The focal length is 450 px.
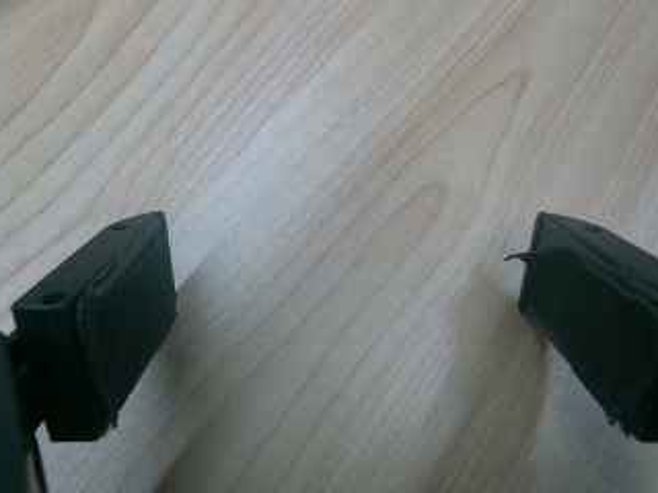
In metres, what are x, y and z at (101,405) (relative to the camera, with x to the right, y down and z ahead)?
(-0.034, 0.024, 0.065)

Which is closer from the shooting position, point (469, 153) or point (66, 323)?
point (66, 323)

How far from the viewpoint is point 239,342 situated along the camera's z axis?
9.7cm

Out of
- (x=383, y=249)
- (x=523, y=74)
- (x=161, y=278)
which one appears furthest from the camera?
(x=523, y=74)

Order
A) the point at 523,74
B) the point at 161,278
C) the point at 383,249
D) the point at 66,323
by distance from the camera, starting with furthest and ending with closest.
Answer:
the point at 523,74
the point at 383,249
the point at 161,278
the point at 66,323

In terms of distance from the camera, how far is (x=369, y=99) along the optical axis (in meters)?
0.127

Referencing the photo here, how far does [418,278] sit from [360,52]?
0.073m

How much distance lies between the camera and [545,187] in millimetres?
116

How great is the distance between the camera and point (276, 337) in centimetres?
9.8

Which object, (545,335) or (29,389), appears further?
(545,335)

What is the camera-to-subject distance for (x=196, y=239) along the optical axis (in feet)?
0.351

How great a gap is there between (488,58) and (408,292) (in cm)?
8.0

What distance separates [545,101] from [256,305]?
9.9 cm

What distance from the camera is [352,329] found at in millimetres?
99

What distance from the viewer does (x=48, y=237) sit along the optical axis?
4.18 inches

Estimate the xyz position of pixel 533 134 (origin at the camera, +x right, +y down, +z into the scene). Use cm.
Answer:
(5.6, -3.1, 12.3)

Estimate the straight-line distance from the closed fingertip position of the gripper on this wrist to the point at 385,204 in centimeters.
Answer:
1.5

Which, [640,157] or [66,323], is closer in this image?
[66,323]

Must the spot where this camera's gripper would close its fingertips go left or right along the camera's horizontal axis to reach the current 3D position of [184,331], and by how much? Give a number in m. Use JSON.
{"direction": "left", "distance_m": 0.038}

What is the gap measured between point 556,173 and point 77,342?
0.115 m

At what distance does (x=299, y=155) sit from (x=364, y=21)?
5.5 centimetres

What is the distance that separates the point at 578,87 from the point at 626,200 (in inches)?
1.49

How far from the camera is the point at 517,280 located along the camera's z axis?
105 millimetres

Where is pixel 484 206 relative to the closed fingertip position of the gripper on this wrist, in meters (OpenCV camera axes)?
(0.033, -0.012, 0.001)

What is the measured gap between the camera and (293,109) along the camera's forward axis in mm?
124

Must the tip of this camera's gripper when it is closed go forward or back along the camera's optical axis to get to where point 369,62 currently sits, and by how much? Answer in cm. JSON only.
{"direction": "forward", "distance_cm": 2.1}

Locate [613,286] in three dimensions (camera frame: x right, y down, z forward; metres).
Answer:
(0.040, 0.006, 0.064)
